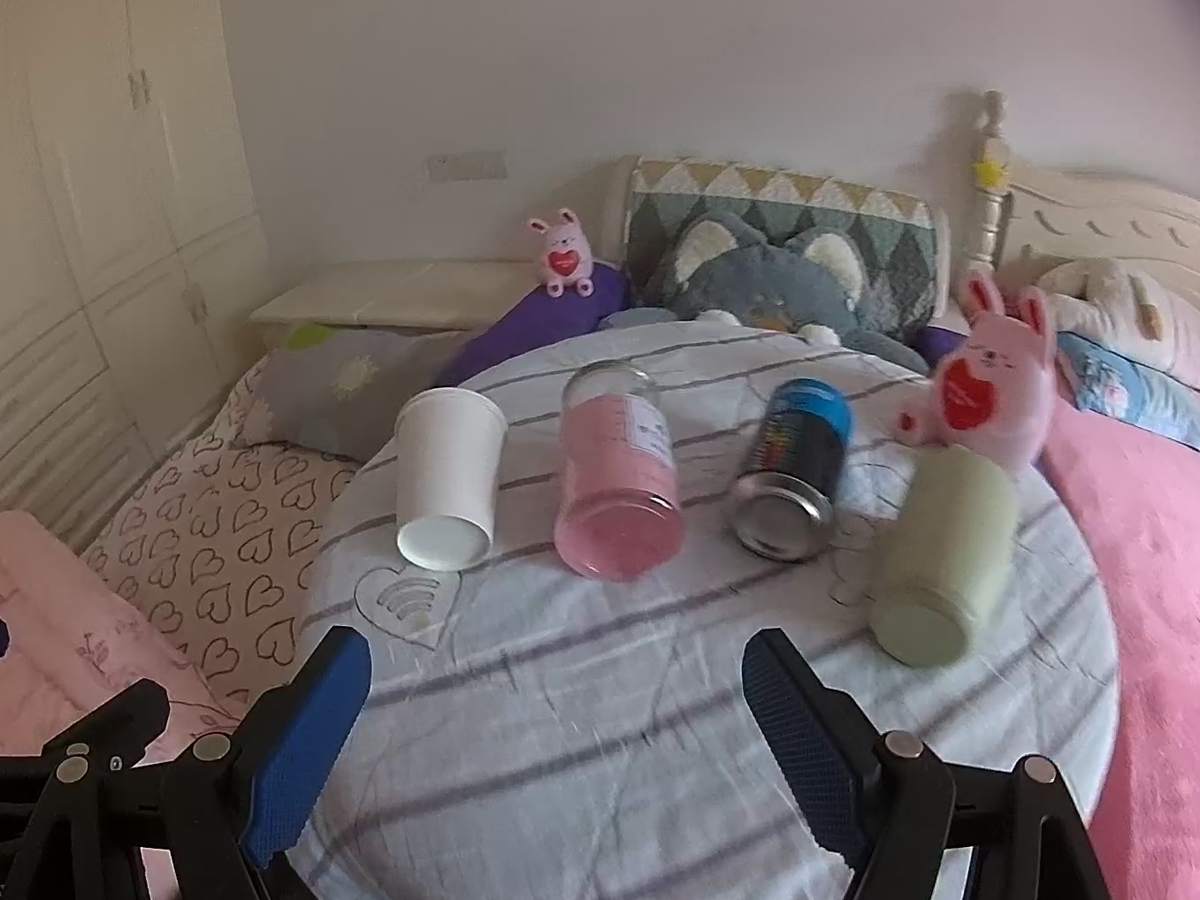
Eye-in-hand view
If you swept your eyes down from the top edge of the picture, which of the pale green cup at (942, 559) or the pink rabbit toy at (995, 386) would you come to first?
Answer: The pink rabbit toy.
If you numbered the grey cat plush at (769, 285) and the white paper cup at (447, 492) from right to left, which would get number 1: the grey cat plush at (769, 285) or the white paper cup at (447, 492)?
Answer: The grey cat plush.
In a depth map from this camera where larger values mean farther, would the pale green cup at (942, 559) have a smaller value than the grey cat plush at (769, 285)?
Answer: Yes.
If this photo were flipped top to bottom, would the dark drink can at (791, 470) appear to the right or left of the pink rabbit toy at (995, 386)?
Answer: Left.
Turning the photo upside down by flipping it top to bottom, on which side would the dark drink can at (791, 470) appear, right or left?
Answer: Right.
